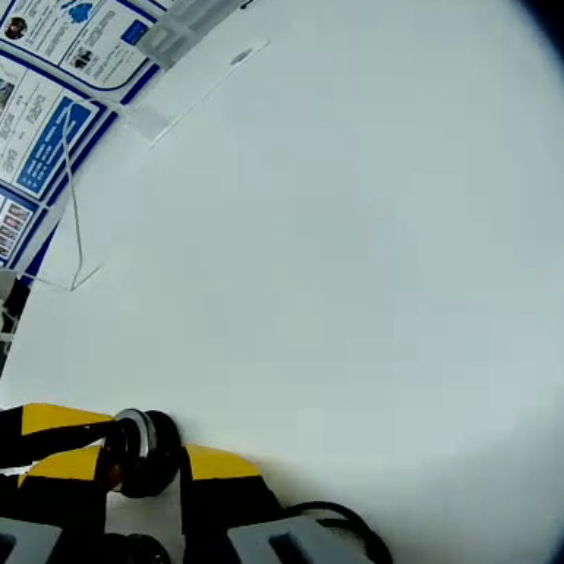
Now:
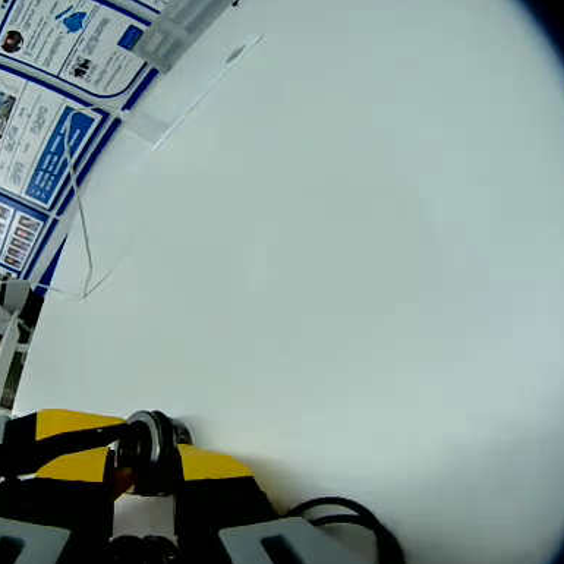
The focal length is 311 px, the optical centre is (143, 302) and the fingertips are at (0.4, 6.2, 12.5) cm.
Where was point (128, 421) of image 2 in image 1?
[116, 418]
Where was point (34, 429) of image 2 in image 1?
[20, 424]
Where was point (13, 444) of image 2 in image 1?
out of view
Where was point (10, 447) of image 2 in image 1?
out of view
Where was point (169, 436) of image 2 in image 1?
[159, 435]
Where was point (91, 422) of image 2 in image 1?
[79, 418]
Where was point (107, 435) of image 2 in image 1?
[95, 432]
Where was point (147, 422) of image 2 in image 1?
[136, 420]
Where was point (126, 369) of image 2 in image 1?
[112, 367]
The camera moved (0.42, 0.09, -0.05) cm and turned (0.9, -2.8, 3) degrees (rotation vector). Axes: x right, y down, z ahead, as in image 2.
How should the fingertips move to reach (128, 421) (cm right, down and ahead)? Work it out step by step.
Match in image 1: (116, 418)
Lens distortion: small
Corrected for the turn = (116, 418) rotated by (-0.9, 2.8, -3) degrees = (137, 424)
Disparity in x = 137 − 128 = 9 px, too small to triangulate
Depth by eye ≈ 14.8 cm
Right of the camera ≈ -0.8 cm
Down from the camera ≈ 6.0 cm
Offset = (right, down, depth) − fingertips = (-0.8, 6.0, 14.8) − (0.4, 6.2, 12.5) = (-1.2, -0.2, 2.3) cm
Between the fingers? no
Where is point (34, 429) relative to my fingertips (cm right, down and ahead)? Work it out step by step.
Match in image 1: (20, 424)
Lens distortion: too large to triangulate
Depth by eye ≈ 14.5 cm
Right of the camera ≈ -5.7 cm
Down from the camera ≈ 6.6 cm
Offset = (right, down, depth) − fingertips = (-5.7, 6.6, 14.5) − (0.4, 6.2, 12.5) = (-6.1, 0.4, 2.0) cm
Between the fingers? no
